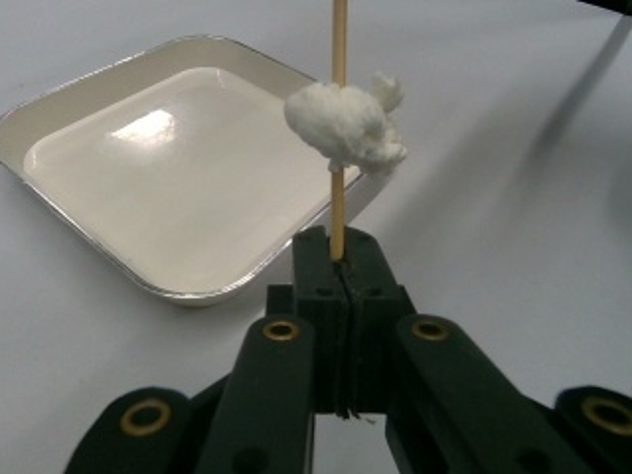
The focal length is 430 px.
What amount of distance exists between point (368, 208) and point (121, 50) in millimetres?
198

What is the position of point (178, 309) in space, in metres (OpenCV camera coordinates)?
(-0.053, 0.028, 0.161)

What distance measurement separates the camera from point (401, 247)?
19.7 cm

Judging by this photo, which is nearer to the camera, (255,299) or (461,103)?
(255,299)

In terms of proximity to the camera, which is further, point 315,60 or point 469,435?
point 315,60

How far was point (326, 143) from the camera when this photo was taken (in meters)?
0.09

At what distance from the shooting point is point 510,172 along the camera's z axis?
9.51 inches

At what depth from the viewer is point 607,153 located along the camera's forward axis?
264 mm

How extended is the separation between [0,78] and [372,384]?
0.28 m

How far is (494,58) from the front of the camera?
0.33 meters

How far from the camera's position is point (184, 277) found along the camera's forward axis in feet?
0.55

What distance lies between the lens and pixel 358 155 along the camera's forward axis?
94mm

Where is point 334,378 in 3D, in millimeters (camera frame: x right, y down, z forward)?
(3, 26, 80)

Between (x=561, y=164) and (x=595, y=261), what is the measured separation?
7.0cm

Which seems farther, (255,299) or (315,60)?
(315,60)

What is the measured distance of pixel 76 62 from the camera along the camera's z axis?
257 millimetres

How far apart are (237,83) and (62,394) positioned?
0.20m
